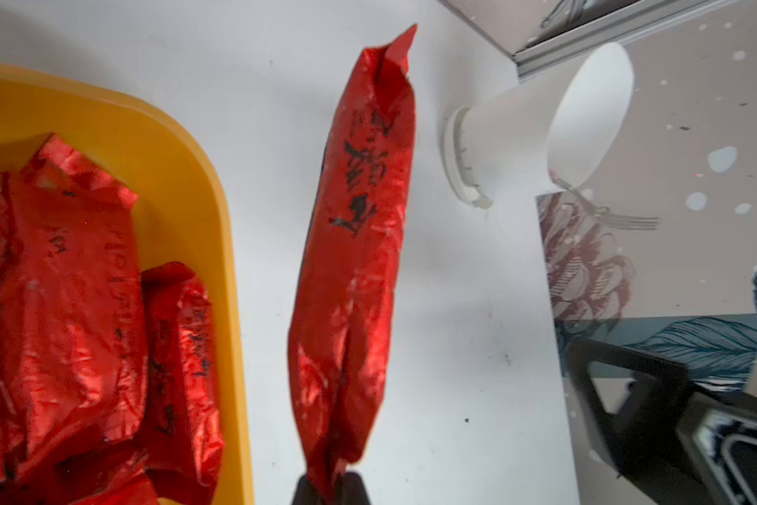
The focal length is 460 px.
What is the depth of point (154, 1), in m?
0.28
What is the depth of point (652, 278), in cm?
69.8
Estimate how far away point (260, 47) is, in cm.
34.0
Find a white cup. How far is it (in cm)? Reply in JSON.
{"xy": [537, 134], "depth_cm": 45.1}
